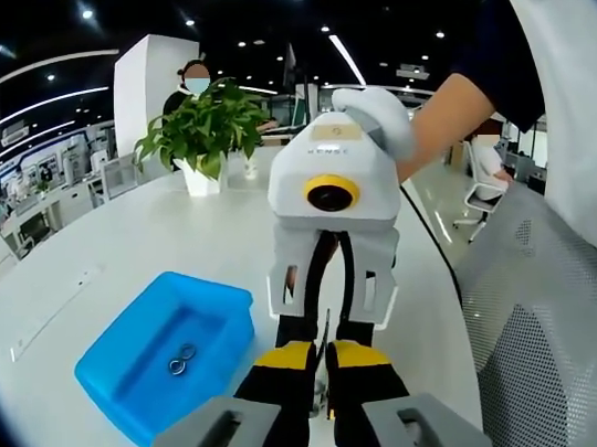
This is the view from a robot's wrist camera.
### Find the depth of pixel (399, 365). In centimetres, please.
16.7 cm

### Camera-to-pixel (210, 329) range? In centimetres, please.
22.0 cm

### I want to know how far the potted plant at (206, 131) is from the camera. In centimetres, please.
47.6 cm

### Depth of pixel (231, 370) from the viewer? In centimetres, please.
16.9 cm

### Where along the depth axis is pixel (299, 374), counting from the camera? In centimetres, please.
7.5 cm

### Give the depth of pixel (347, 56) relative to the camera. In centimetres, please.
388.6 cm

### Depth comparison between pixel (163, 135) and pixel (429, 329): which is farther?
Pixel (163, 135)

